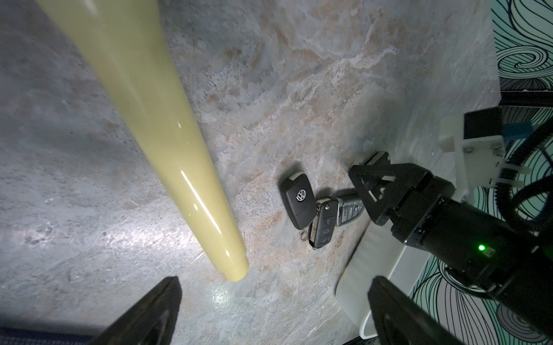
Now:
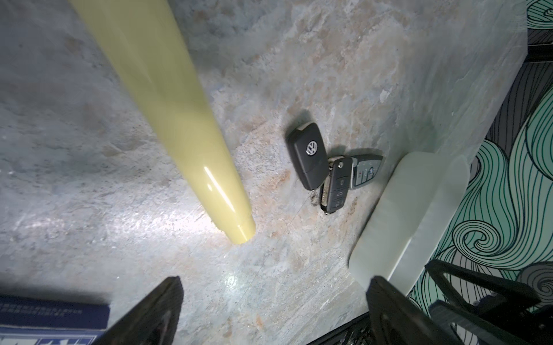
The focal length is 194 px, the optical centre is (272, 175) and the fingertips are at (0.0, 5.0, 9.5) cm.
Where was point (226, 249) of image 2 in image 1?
[221, 283]
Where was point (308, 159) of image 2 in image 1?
[297, 204]
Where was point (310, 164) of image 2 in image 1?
[300, 208]
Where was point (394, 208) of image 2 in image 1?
[377, 243]
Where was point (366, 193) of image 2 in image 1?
[352, 227]
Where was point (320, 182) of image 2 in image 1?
[309, 222]
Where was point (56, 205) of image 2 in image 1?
[80, 252]
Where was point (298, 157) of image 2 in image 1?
[289, 203]
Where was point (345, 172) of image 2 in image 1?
[331, 213]
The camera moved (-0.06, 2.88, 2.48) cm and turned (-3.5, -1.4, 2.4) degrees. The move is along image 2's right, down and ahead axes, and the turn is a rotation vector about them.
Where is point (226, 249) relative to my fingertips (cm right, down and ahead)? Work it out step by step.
In image 1: (221, 283)
Lens distortion: small, but non-square pixels can throw off triangulation
Depth by eye: about 18.0 cm
Right of the camera: about -4.3 cm
Down from the camera: about 6.4 cm
From the fingertips = (right, down, depth) - fingertips = (-4.3, 6.4, 18.0) - (0.0, 5.0, 9.5) = (-4.3, 1.4, 8.5) cm
If I closed now, would that point be between the fingertips? no
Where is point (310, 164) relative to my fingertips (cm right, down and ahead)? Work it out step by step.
In image 1: (300, 208)
Lens distortion: small, but non-square pixels can throw off triangulation
Depth by eye: about 18.0 cm
Right of the camera = (x - centre x) * depth / focal length = (310 - 272) * 18.0 / 194 = 3.5 cm
Down from the camera = (y - centre y) * depth / focal length = (164 - 175) * 18.0 / 194 = -1.0 cm
From the fingertips = (right, down, depth) - fingertips = (3.5, -1.0, 18.0) - (0.0, 5.0, 9.5) = (3.5, -6.0, 8.5) cm
If I closed now, would that point be between the fingertips? no
